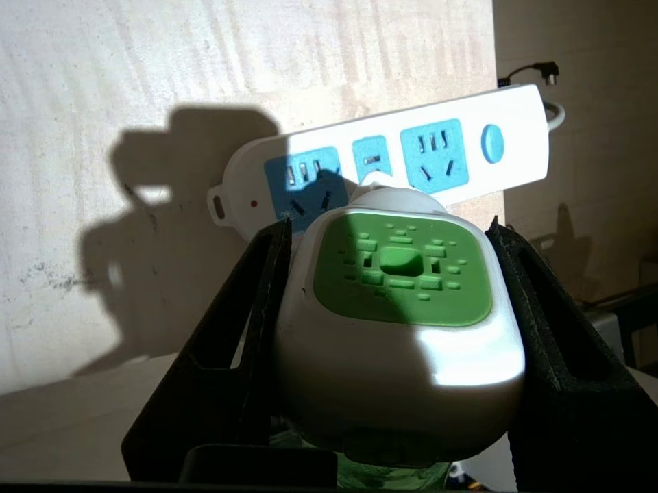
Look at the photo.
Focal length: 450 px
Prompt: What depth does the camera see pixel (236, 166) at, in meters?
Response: 0.200 meters

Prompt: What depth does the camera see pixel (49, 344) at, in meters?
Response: 0.219 meters

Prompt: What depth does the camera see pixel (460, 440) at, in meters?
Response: 0.074 meters

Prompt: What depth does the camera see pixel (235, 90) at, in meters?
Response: 0.222 meters

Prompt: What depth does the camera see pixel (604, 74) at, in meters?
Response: 1.063 meters

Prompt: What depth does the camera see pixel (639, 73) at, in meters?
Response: 1.084 meters

